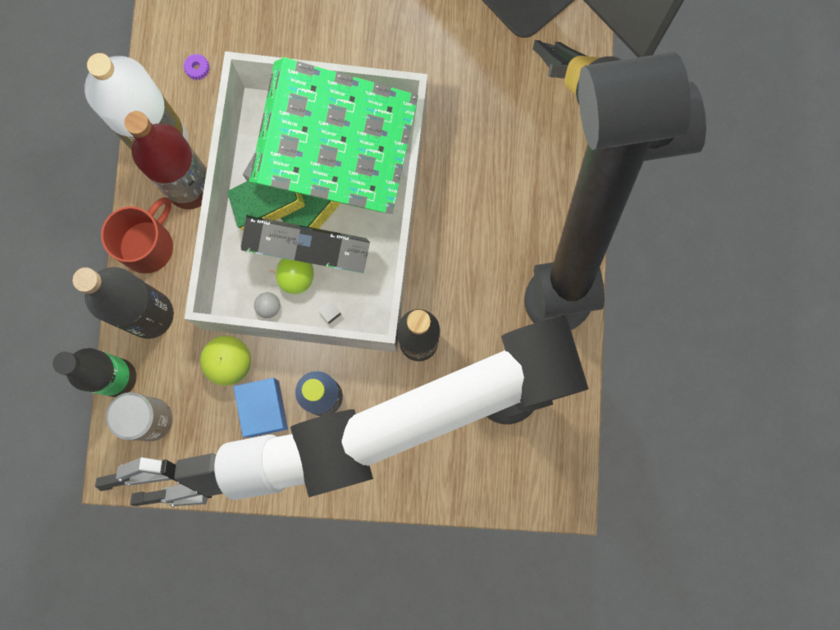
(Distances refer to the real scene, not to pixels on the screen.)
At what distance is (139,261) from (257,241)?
7.27 inches

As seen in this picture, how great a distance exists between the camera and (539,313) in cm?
151.9

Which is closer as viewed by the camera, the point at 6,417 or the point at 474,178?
the point at 474,178

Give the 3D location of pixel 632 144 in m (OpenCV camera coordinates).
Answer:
(0.201, -0.161, 0.957)

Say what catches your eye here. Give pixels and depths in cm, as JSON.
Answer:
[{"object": "bottle", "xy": [96, 372], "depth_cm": 137.9}, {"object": "ball", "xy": [267, 305], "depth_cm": 151.4}]

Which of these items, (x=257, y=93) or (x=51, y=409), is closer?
(x=257, y=93)

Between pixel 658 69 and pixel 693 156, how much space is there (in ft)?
5.050

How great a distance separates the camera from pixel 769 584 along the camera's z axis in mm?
2236

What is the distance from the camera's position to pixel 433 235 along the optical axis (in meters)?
1.572

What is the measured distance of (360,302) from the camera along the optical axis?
5.099 feet

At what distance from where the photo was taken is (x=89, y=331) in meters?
2.316

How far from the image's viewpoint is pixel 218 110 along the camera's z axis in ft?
4.843

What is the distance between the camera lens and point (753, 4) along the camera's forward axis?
2.429 m

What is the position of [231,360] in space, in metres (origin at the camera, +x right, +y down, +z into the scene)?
(-0.275, 0.066, 1.477)

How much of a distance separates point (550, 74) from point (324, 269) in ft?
1.678

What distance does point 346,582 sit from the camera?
2.236 metres

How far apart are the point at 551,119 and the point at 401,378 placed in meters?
0.473

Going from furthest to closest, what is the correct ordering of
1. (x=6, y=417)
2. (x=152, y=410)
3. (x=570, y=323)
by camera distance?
(x=6, y=417) > (x=570, y=323) > (x=152, y=410)
